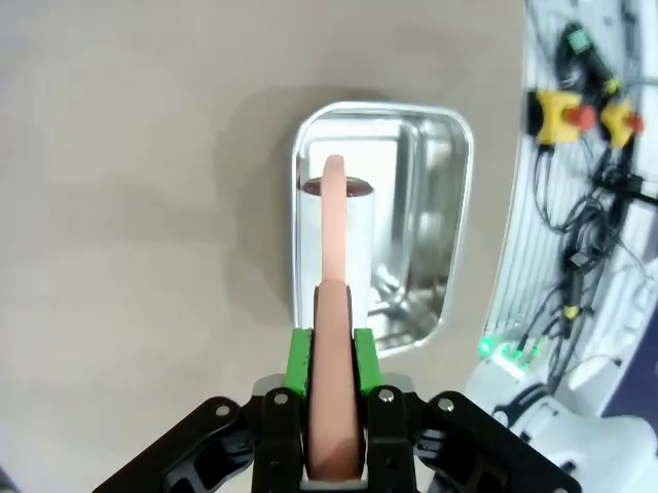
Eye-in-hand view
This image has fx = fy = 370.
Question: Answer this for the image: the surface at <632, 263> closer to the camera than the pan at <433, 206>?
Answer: no

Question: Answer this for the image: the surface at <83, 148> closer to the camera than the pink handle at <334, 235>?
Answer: no

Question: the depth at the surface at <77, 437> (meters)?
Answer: about 0.275m

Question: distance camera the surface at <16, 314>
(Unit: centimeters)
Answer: about 21.7cm

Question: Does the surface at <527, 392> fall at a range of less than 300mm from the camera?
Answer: no

